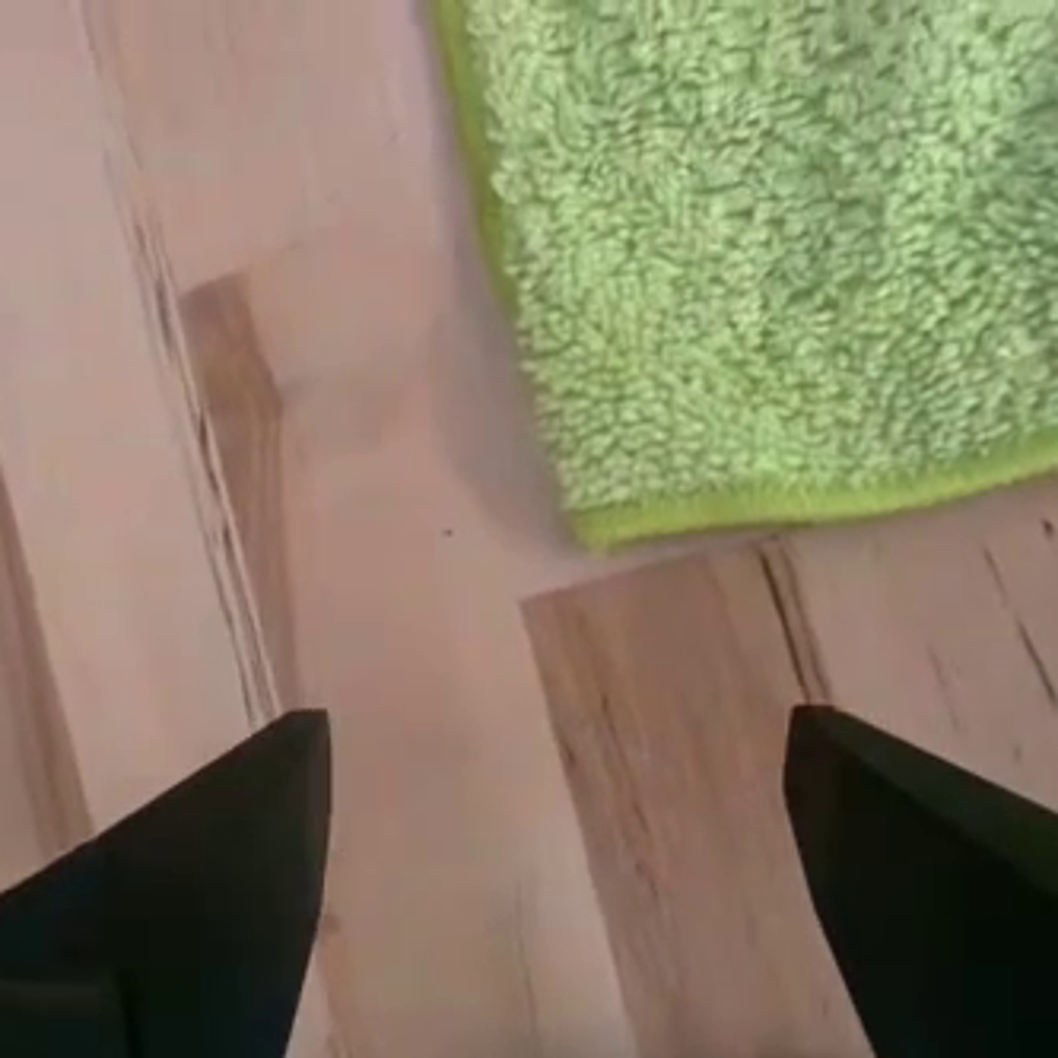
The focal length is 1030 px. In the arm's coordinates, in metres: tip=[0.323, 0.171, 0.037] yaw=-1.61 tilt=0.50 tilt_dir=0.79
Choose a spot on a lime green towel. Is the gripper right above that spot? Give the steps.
Lime green towel: at (932, 249)
Spot straight below the gripper: (654, 696)
Gap right in the picture ≈ 0.036 m
Gap up in the picture ≈ 0.060 m
Picture right, in the arm's axes = (cos(yaw), sin(yaw)) = (cos(-1.61), sin(-1.61)) = (-0.039, -0.999)
Picture up, in the arm's axes = (-sin(yaw), cos(yaw)) = (0.999, -0.039)
Move = gap right × picture right + gap up × picture up = 0.036 × (-0.039, -0.999) + 0.060 × (0.999, -0.039) = (0.059, -0.038) m
Goal = tip + move = (0.323, 0.171) + (0.059, -0.038) = (0.382, 0.133) m
Distance to move = √(0.059² + (-0.038)²) = 0.070 m
Lined up (within 0.02 m)? 0.070 ≥ 0.02, so no
